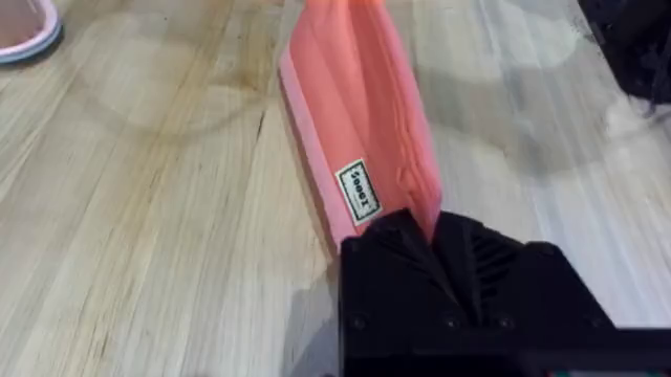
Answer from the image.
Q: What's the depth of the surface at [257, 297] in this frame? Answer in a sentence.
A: The z-distance from the camera to the surface at [257, 297] is 22.7 cm.
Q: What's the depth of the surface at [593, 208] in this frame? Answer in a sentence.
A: The z-distance from the camera to the surface at [593, 208] is 32.5 cm.
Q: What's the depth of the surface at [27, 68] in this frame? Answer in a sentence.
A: The z-distance from the camera to the surface at [27, 68] is 27.5 cm.
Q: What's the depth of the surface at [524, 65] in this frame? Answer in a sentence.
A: The z-distance from the camera to the surface at [524, 65] is 41.3 cm.
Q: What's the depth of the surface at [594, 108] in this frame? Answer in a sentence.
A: The z-distance from the camera to the surface at [594, 108] is 39.9 cm.
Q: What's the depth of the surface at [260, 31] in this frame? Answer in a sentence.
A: The z-distance from the camera to the surface at [260, 31] is 34.8 cm.
